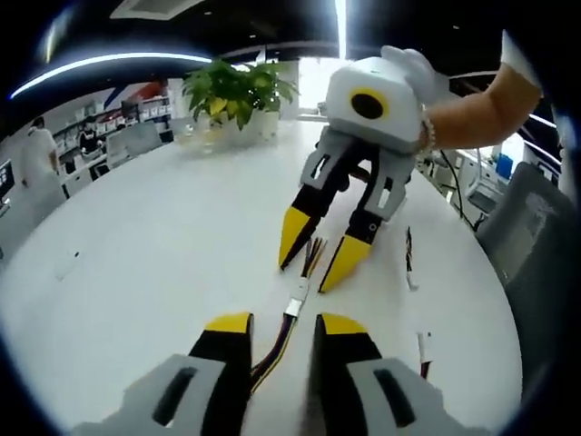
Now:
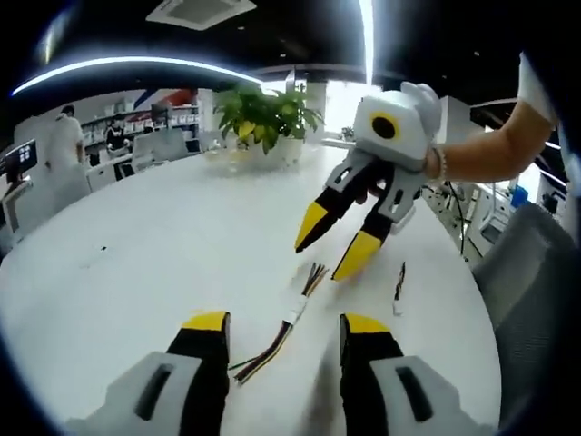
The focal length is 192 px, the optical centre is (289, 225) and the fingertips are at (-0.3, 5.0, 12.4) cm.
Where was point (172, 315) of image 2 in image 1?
[160, 316]
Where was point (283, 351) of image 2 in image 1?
[289, 346]
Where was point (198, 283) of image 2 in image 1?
[179, 279]
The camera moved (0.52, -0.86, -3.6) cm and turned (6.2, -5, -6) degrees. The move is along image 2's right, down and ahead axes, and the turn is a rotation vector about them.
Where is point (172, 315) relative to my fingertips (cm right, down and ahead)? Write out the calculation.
Match in image 1: (160, 316)
Lens distortion: too large to triangulate
Depth by eye ~ 14.7 cm
Right of the camera ~ -11.5 cm
Down from the camera ~ 8.8 cm
Offset = (right, down, depth) - fingertips = (-11.5, 8.8, 14.7) - (-0.3, 5.0, 12.4) = (-11.2, 3.8, 2.3) cm
If I closed now, would that point be between the fingertips? no
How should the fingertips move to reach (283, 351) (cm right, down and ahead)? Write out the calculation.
Match in image 1: (289, 346)
Lens distortion: significant, but it mostly cancels in the depth
Corrected for the turn = (289, 346) rotated by (-6.2, 5, 6) degrees = (292, 378)
Disparity in y = 378 - 351 = 27 px
Pixels from centre = 378 - 225 = 153 px
Depth = (focal length * move down - pixels from centre * move ahead) / disparity = (192 * (-0.86) - 153 * (-3.6)) / 27 = (-165.12 - (-550.8)) / 27 = 385.68 / 27 = 14.3 cm
Right of the camera ~ -0.5 cm
Down from the camera ~ 11.1 cm
Offset = (right, down, depth) - fingertips = (-0.5, 11.1, 14.3) - (-0.3, 5.0, 12.4) = (-0.2, 6.1, 1.9) cm
If I closed now, would that point be between the fingertips? no
